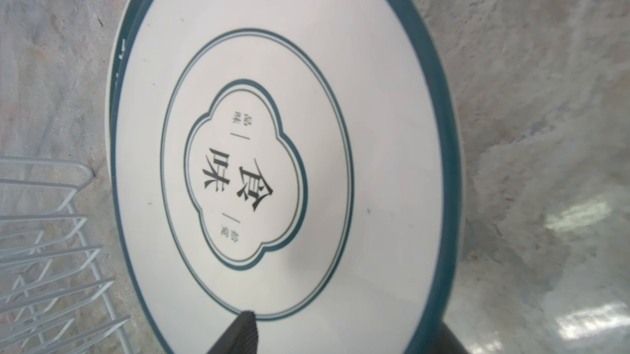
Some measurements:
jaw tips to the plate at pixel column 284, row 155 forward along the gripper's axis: 3.8 cm.
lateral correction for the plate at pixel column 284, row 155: 1.9 cm to the left.
